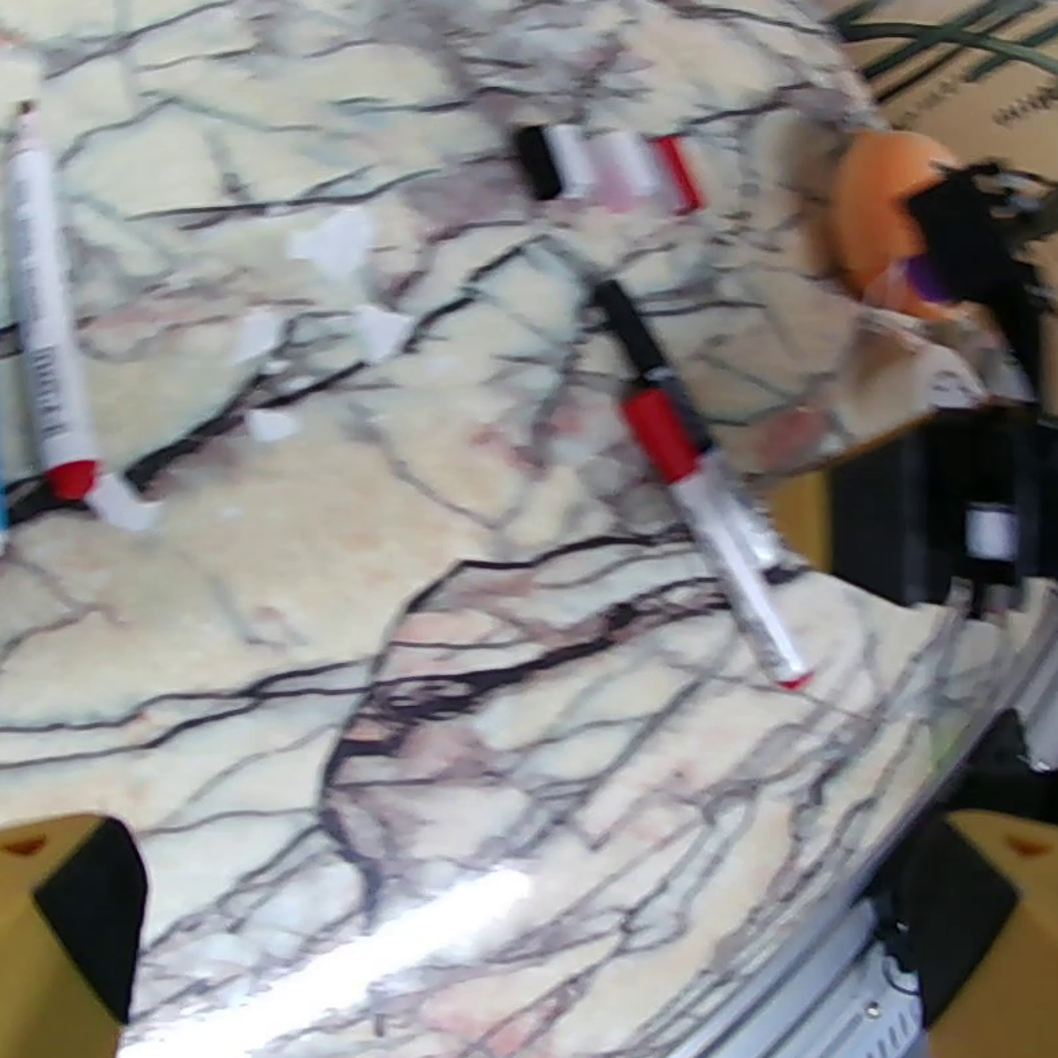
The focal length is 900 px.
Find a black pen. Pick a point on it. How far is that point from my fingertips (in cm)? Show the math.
Where the fingertips would meet: pixel (484, 850), depth ≈ 9.2 cm
Black pen: pixel (610, 298), depth ≈ 36.1 cm
Forward = object depth - fingertip depth = 36.1 - 9.2 = 26.9 cm
Right of the fingertips ≈ 3.8 cm
Down from the fingertips ≈ -10.3 cm
Straight-line distance = √(forward² + right² + down²) = √(26.9² + 3.8² + (-10.3)²) = 29.1 cm
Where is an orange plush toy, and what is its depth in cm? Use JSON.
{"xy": [889, 166], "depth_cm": 45.5}
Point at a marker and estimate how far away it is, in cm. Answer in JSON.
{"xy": [40, 294], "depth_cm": 22.1}
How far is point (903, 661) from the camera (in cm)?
43.6
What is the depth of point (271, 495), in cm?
26.2
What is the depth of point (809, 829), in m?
0.358
